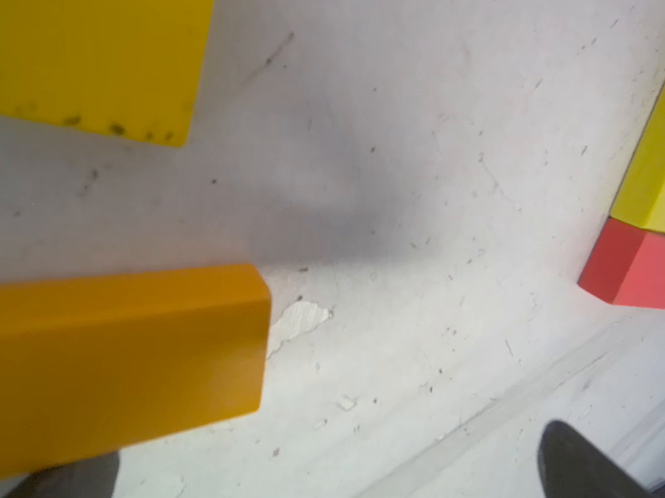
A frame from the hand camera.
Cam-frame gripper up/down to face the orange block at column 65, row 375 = up
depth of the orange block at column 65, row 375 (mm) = 71
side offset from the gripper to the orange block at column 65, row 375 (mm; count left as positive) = +45
